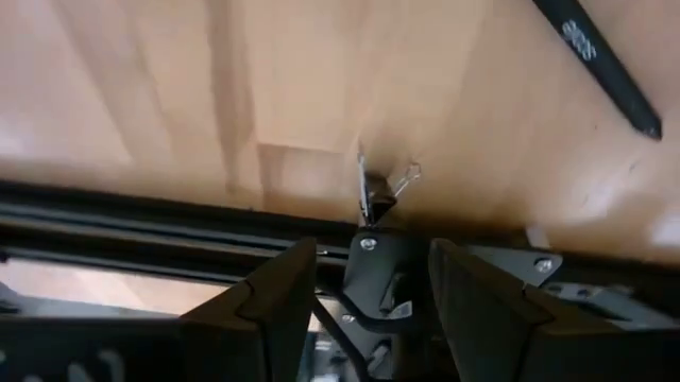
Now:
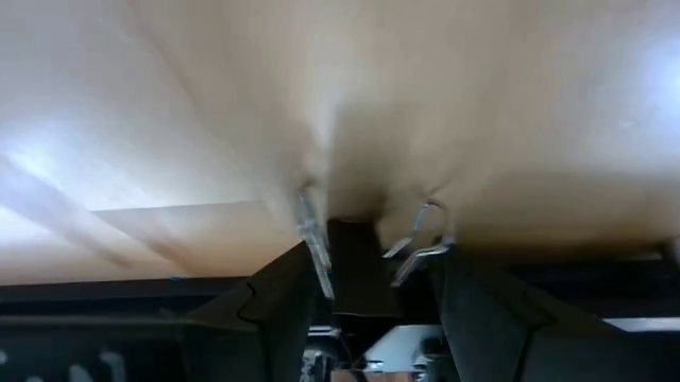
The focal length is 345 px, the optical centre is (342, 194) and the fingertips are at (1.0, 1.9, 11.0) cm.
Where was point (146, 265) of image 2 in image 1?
[244, 196]
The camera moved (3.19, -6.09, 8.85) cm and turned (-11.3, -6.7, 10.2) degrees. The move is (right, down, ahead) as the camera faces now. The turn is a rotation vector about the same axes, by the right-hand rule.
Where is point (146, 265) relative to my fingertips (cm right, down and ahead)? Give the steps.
Same point in image 1: (244, 196)
Lens distortion: small
Corrected for the turn = (244, 196) rotated by (11.3, 6.7, -10.2) degrees = (281, 142)
Disparity in x = 281 - 146 = 135 px
Pixels from centre = 281 - 342 = -61 px
Depth = (focal length * move right - pixels from centre * move ahead) / disparity = (345 * 3.19 - (-61) * 8.85) / 135 = (1100.55 - (-539.85)) / 135 = 1640.4 / 135 = 12.2 cm
Right of the camera = (x - centre x) * depth / focal length = (146 - 342) * 12.2 / 345 = -6.9 cm
Down from the camera = (y - centre y) * depth / focal length = (265 - 194) * 12.2 / 345 = 2.5 cm
From the fingertips = (right, down, depth) - fingertips = (-6.9, 2.5, 12.2) - (1.0, 1.9, 11.0) = (-7.9, 0.6, 1.2) cm
Is that point where the fingertips would close? no
